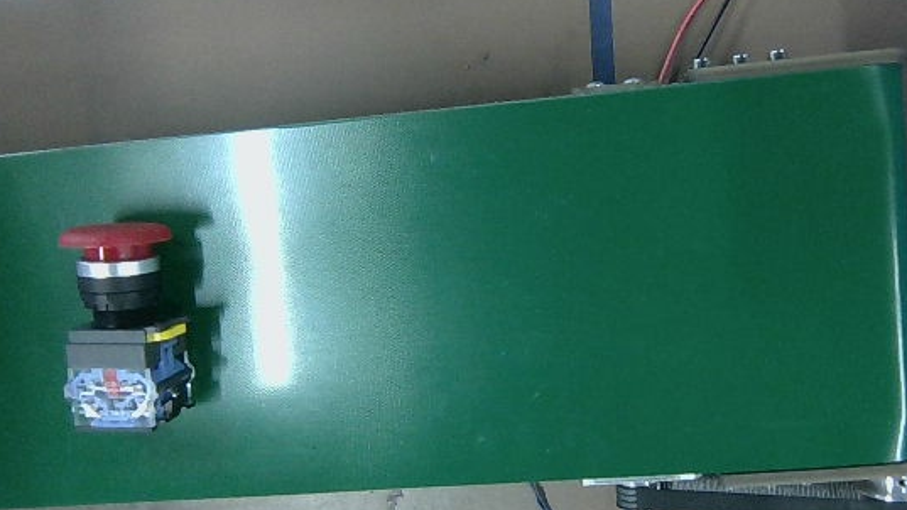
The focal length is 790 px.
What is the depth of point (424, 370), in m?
0.313
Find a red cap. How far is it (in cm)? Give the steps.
Position in the image: (105, 240)
Opposite edges: (59, 242), (161, 242)
Size in pixels = 161 − 59 = 102 px
Physical size ≈ 3.9 cm
Distance = focal length × physical size ÷ size in pixels = 790 × 3.9 ÷ 102 = 30.2 cm
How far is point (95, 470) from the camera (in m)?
0.329
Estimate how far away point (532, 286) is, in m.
0.307
